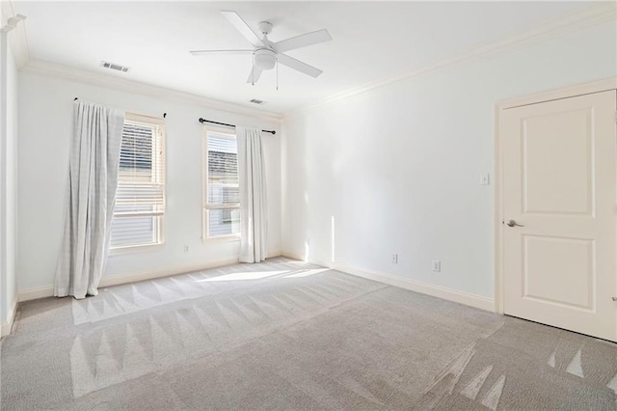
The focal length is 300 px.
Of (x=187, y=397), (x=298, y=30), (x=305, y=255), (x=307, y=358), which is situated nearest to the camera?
(x=187, y=397)

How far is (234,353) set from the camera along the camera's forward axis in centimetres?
233

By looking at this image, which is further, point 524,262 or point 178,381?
point 524,262

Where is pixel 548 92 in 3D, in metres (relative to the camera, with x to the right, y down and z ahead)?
(2.22, -1.05, 2.79)

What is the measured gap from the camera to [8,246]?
2.74m

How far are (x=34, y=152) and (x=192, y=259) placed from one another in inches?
93.9

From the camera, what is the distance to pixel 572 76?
2.68 m

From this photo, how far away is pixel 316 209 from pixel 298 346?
305 centimetres

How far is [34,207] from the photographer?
3.52m

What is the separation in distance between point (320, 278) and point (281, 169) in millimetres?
2488

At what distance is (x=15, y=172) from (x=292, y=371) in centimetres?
365

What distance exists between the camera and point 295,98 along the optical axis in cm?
492

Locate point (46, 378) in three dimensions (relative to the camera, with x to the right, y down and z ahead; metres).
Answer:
(-1.74, 1.15, 2.00)

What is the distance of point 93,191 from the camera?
3.78m

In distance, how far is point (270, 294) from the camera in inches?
145

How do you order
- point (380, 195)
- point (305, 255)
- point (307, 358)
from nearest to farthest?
point (307, 358) < point (380, 195) < point (305, 255)

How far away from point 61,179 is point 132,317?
6.65ft

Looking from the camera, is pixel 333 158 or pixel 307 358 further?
pixel 333 158

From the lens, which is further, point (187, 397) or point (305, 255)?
point (305, 255)

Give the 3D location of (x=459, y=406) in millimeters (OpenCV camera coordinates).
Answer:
(872, 1162, 1739)

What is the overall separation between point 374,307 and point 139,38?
3.66 m

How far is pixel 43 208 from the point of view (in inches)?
141

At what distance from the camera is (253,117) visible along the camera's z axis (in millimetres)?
5555
